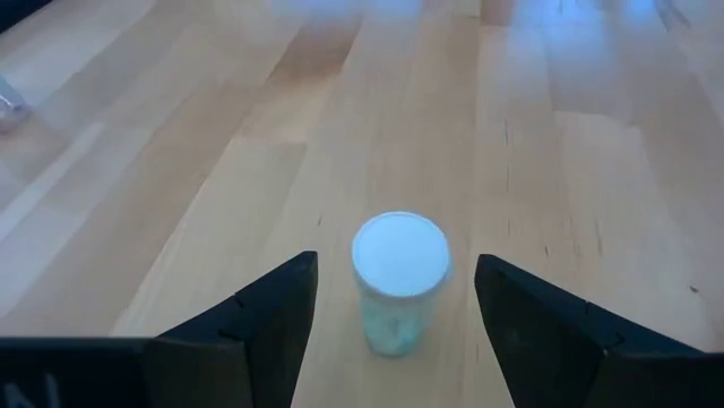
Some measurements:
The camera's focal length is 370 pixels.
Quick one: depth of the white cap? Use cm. 10
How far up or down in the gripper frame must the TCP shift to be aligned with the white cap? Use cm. up by 1
